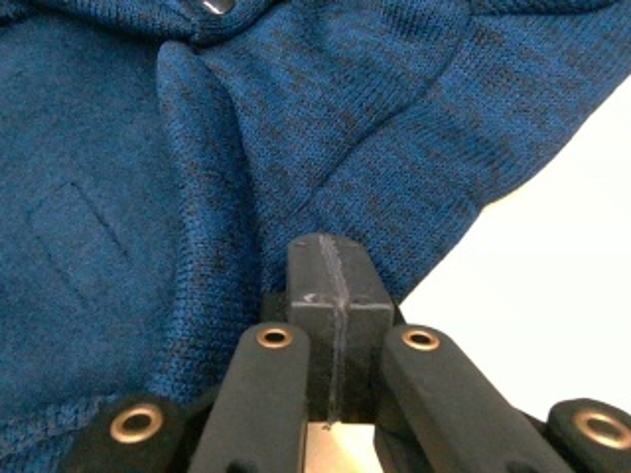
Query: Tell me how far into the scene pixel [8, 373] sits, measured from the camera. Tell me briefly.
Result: The estimated depth of pixel [8, 373] from the camera is 0.088 m.
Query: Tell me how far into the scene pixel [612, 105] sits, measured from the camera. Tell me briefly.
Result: The estimated depth of pixel [612, 105] from the camera is 0.126 m.
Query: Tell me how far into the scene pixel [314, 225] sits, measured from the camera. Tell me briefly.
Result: The estimated depth of pixel [314, 225] from the camera is 0.108 m.
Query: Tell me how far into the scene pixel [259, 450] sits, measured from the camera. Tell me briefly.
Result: The estimated depth of pixel [259, 450] from the camera is 0.047 m.
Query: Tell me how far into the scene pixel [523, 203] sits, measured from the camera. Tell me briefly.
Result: The estimated depth of pixel [523, 203] from the camera is 0.113 m.
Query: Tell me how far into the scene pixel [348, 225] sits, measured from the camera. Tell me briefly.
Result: The estimated depth of pixel [348, 225] from the camera is 0.107 m.
